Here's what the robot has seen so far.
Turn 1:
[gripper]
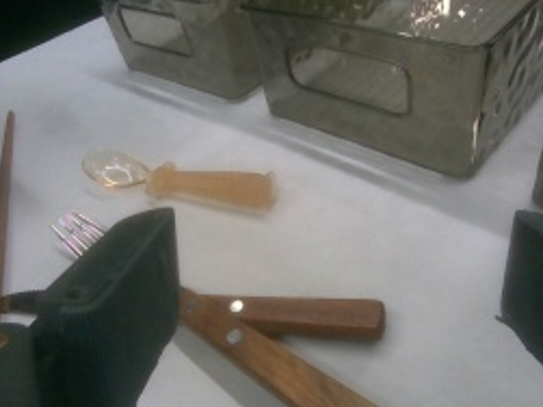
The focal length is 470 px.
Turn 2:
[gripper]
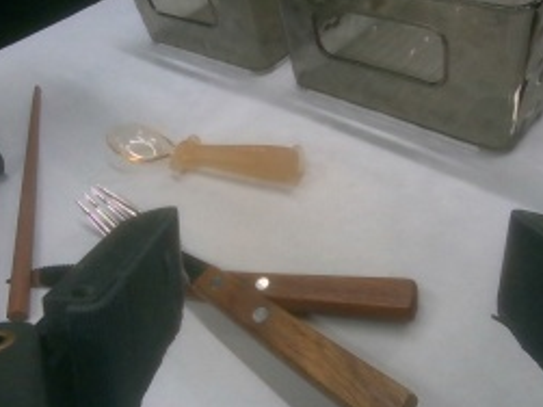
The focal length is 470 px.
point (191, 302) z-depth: 212 millimeters.
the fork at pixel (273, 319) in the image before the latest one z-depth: 195 millimeters.
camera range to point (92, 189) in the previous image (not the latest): 306 millimeters.
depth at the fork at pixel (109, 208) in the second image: 272 millimeters.
